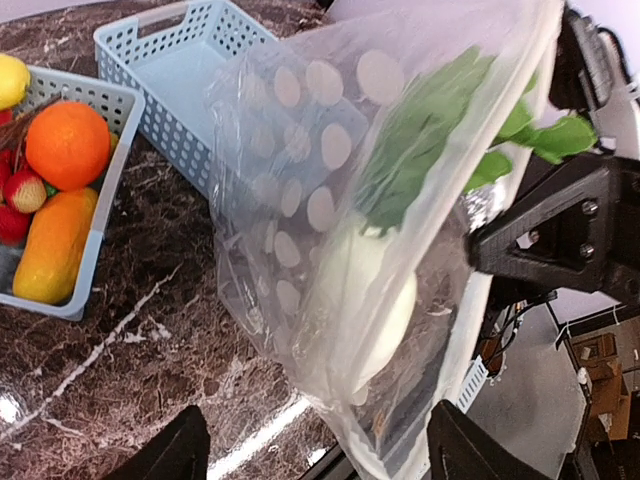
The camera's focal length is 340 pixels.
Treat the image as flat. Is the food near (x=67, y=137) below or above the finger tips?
above

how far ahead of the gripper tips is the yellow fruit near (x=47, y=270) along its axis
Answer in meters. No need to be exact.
0.12 m

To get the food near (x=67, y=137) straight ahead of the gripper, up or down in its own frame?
up

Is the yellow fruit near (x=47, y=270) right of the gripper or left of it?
left

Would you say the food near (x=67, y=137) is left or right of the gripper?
left

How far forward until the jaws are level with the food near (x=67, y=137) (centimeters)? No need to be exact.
15 cm

